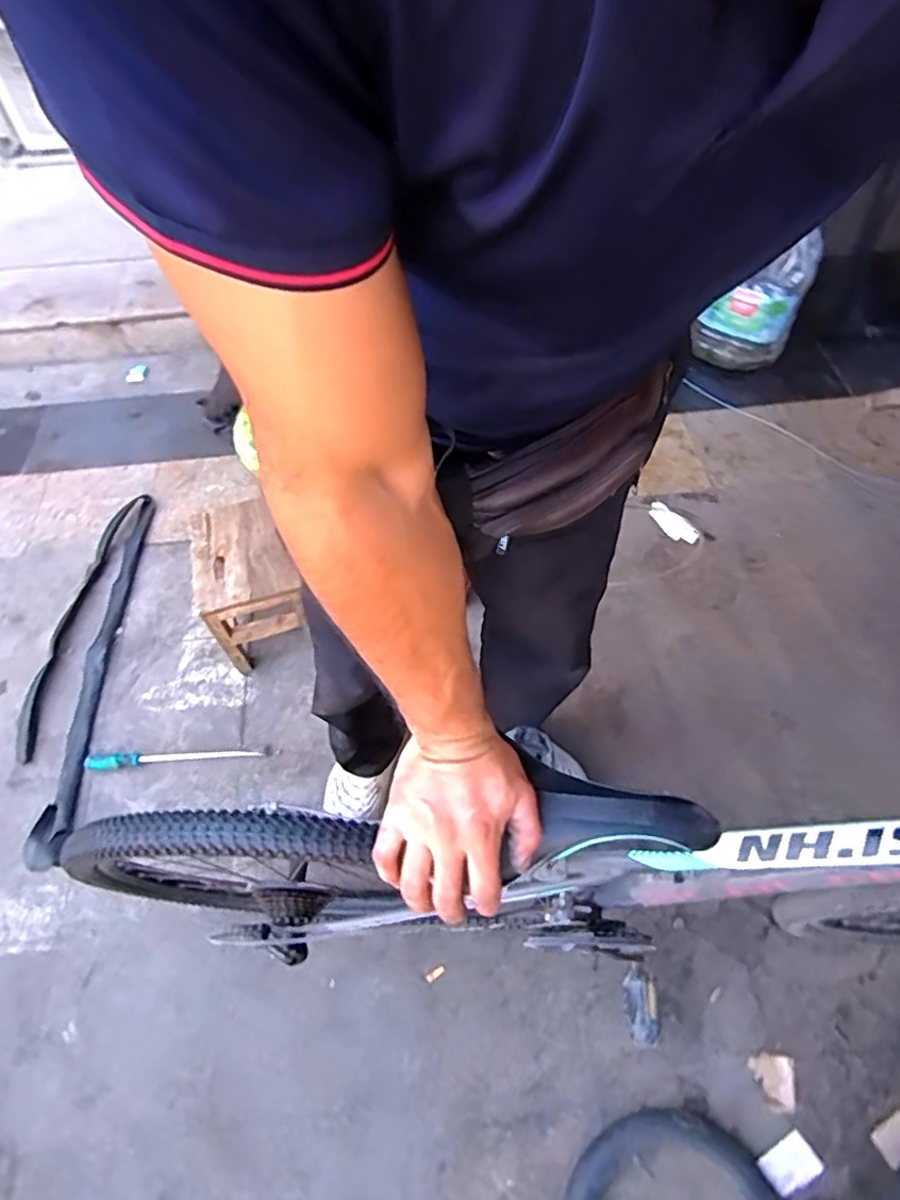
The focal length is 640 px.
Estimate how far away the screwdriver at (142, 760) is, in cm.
134.9
